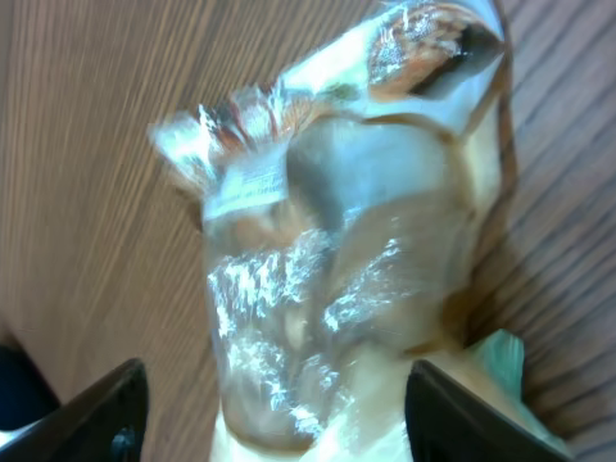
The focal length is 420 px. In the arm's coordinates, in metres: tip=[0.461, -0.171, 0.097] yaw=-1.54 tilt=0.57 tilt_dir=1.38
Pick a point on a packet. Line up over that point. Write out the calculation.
Packet: at (336, 167)
Where the gripper would land: (375, 279)
Offset right in the image ≈ -0.019 m
Offset up in the image ≈ 0.037 m
Image right, in the arm's axes = (cos(yaw), sin(yaw)) = (cos(-1.54), sin(-1.54)) = (0.031, -1.000)
Image up, in the arm's axes = (-sin(yaw), cos(yaw)) = (1.000, 0.031)
Move = offset right × image right + offset up × image up = -0.019 × (0.031, -1.000) + 0.037 × (1.000, 0.031) = (0.036, 0.020) m
Target = tip + move = (0.461, -0.171) + (0.036, 0.020) = (0.497, -0.151) m
Length of the move = √(0.036² + 0.020²) = 0.041 m
Lined up before moving (within 0.02 m)? 0.041 ≥ 0.02, so no
